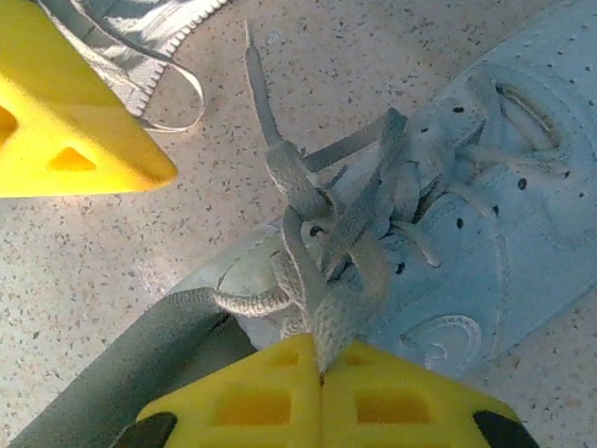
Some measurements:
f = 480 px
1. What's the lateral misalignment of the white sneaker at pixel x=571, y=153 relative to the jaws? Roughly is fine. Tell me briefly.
From here, 8 cm right.
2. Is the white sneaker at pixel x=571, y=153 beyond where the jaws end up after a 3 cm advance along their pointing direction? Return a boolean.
true
